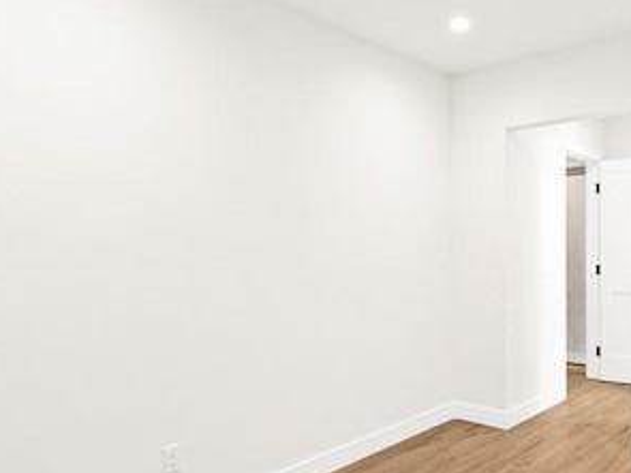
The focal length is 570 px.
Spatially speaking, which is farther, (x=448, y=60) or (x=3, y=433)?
(x=448, y=60)

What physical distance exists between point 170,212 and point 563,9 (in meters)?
2.39

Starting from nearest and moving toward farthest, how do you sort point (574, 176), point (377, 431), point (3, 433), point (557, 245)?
point (3, 433) < point (377, 431) < point (557, 245) < point (574, 176)

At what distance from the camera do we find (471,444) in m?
3.71

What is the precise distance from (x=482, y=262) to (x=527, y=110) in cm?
116

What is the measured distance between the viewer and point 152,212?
9.21ft

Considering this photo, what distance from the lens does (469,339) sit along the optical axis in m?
4.20

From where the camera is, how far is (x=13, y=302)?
2.44m

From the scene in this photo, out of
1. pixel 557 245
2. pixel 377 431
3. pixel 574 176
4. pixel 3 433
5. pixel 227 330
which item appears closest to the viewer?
pixel 3 433

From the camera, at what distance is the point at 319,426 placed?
11.2 ft

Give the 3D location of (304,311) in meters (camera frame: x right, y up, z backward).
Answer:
(-0.03, -0.44, -3.37)

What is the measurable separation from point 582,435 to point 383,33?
3.05 meters

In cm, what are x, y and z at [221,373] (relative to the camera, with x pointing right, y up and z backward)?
(-43, -69, -301)

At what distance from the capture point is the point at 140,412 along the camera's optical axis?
274cm

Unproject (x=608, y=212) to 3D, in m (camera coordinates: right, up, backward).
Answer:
(2.91, 0.23, -5.21)

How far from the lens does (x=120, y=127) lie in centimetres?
273

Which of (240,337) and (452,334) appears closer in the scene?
(240,337)

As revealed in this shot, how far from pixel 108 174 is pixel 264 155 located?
83cm

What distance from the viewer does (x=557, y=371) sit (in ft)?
14.9

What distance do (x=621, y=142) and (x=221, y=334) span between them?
4.65 metres

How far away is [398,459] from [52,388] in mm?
2033

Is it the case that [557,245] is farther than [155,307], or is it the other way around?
[557,245]

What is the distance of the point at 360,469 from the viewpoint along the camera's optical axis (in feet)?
11.3
